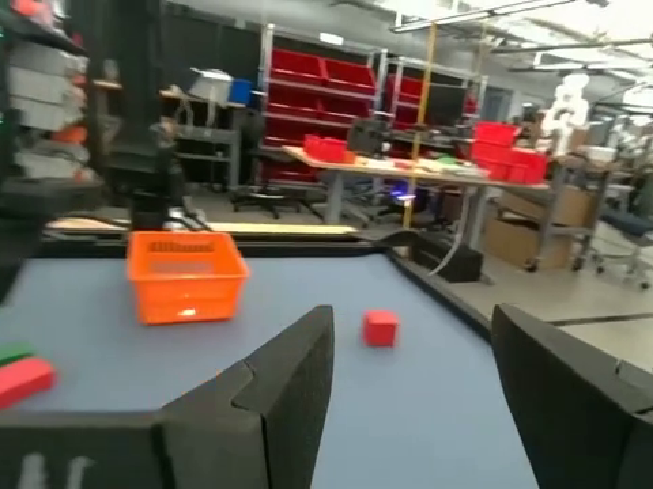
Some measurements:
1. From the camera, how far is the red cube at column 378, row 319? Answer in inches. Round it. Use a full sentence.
The z-distance from the camera to the red cube at column 378, row 319 is 18 inches.
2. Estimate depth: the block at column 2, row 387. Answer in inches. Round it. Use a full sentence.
From where the picture was taken, the block at column 2, row 387 is about 12 inches away.
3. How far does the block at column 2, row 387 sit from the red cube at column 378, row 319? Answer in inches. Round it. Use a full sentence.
Measured in 3D, the distance from the red cube at column 378, row 319 to the block at column 2, row 387 is 12 inches.
